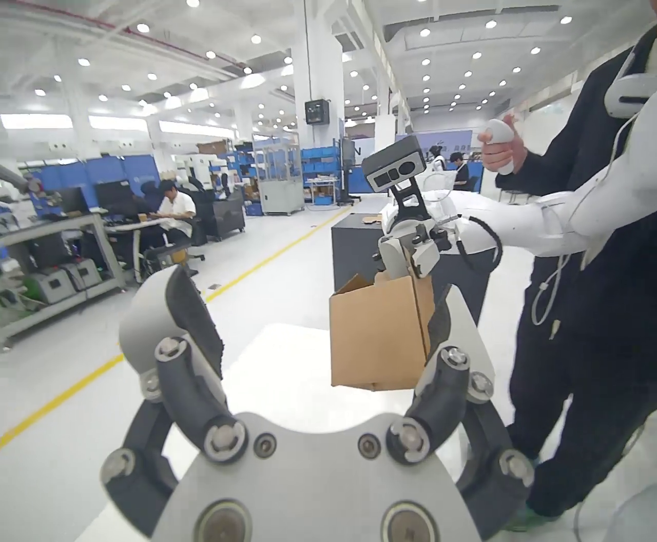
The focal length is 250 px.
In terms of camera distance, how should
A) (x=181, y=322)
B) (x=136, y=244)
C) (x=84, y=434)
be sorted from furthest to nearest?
(x=136, y=244), (x=84, y=434), (x=181, y=322)

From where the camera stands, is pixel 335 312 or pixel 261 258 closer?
pixel 335 312

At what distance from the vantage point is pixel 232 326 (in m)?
2.04

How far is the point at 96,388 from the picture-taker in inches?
57.99

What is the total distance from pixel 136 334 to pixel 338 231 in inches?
46.92

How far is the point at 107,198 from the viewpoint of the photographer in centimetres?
252.4

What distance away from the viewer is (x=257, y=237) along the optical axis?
4.51 m

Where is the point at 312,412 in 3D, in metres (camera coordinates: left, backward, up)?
(0.019, -0.561, -0.319)

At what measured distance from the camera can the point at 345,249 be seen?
1.26 meters

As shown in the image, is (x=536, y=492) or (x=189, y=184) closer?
(x=536, y=492)

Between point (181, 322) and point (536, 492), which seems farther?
point (536, 492)

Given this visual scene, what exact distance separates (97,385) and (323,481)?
2.16 metres

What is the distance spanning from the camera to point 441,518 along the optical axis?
0.04 metres

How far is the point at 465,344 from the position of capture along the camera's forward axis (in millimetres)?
88

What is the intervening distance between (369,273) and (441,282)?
1.104 ft

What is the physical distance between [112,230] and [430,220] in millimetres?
3288

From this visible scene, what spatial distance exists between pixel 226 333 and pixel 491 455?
2.11m

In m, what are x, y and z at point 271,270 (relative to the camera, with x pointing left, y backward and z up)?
(0.612, -3.073, 0.046)

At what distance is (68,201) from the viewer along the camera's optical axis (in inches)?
102.44

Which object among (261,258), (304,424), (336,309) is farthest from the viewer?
(261,258)

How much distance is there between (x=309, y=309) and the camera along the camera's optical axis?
2217 millimetres

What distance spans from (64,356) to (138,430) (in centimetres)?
264.0

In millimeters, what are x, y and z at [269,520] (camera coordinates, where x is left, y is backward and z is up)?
(10, -46, -50)
